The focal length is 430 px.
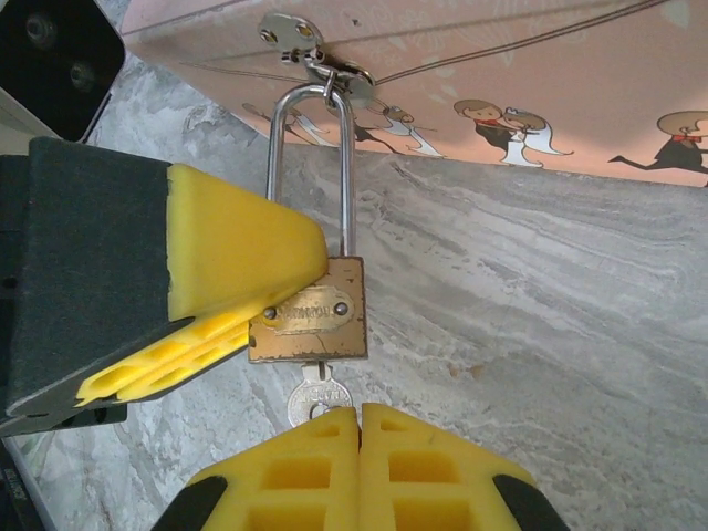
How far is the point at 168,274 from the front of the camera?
8.5 centimetres

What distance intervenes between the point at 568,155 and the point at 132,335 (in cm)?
12.0

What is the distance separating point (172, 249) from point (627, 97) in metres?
0.098

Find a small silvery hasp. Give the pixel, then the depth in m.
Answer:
(304, 44), 0.114 m

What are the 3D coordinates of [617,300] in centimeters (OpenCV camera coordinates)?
(7.1, 0.9, 11.5)

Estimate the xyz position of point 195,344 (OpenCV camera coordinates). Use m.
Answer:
(-0.037, 0.018, 0.098)

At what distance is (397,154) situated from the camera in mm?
180

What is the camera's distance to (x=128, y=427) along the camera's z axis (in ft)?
0.800

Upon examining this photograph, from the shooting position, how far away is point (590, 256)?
12.3 cm

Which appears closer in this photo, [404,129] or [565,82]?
[565,82]

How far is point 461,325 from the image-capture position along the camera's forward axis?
141mm

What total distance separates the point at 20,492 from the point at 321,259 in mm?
337

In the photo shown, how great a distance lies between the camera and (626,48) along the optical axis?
76 millimetres

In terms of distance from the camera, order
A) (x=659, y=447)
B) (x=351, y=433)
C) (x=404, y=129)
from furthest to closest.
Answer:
(x=404, y=129), (x=659, y=447), (x=351, y=433)

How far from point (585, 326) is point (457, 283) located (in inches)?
1.64

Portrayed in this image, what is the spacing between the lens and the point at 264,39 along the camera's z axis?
0.393 ft

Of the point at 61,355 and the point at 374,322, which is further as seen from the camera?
the point at 374,322

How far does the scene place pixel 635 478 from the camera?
0.335 feet
